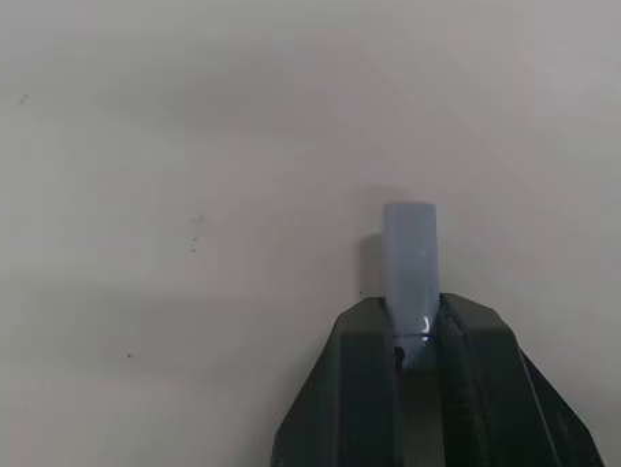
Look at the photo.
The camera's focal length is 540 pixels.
Seen from the camera, the spot at pixel (142, 343) lies at a depth of 9.9 cm.
From the lens, the spot at pixel (171, 366) is about 9.6 cm away.
From where the picture was taken, the spot at pixel (482, 417) is about 6.2 cm away.
